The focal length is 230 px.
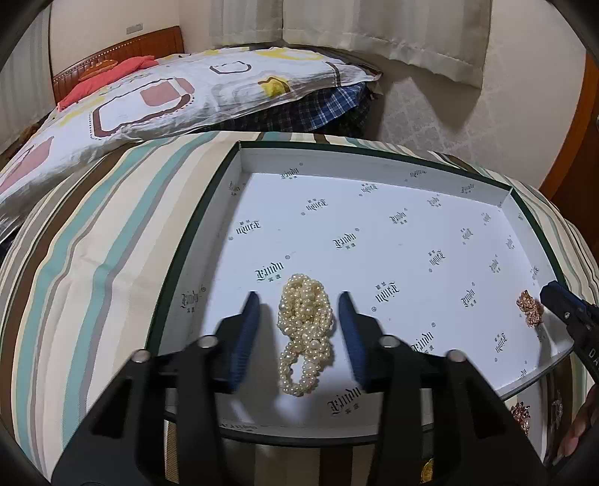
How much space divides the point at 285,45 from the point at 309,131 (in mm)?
611

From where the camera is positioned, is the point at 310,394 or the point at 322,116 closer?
the point at 310,394

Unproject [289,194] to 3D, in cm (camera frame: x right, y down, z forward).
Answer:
(-0.9, -3.9, 19.5)

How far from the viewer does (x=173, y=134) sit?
376 millimetres

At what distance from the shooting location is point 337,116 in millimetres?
608

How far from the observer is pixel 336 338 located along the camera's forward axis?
12.1 centimetres

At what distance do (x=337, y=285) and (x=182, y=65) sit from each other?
0.99m

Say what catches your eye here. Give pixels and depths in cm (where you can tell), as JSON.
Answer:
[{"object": "striped cloth", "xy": [94, 254]}, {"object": "bed", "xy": [150, 97], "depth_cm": 37.3}, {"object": "cream pearl bracelet", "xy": [305, 329]}, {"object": "shallow white box", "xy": [374, 239], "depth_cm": 16.9}]

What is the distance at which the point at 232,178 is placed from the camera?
0.611 feet

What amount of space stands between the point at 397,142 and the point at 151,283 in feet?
3.09

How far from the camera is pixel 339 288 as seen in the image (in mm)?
141

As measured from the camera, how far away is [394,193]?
0.21 m

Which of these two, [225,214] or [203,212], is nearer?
[203,212]

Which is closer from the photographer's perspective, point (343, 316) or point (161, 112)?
point (343, 316)

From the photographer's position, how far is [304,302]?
117 millimetres

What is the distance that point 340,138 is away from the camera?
310 mm

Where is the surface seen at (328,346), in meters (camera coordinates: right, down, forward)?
(0.015, 0.057, 0.115)

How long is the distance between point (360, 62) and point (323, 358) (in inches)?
37.36
